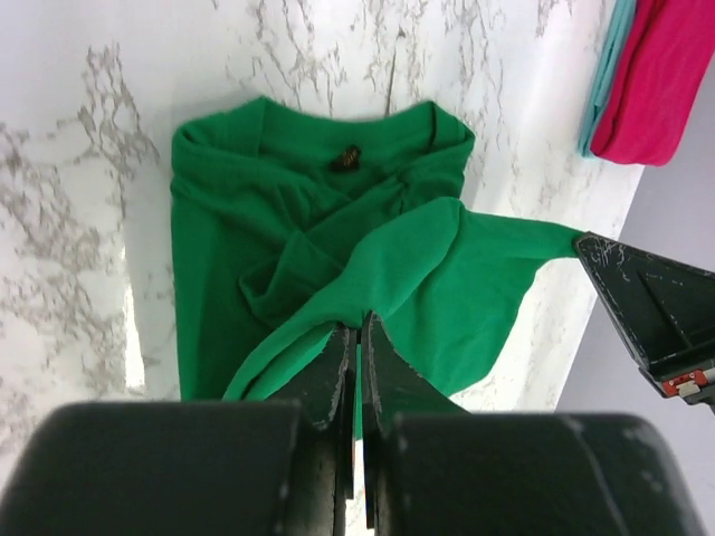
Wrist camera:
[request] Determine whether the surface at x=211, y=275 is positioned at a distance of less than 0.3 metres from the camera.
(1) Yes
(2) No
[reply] 1
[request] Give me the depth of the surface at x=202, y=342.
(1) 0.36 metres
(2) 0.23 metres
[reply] 2
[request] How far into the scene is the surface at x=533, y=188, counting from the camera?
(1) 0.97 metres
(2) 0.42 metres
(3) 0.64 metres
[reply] 2
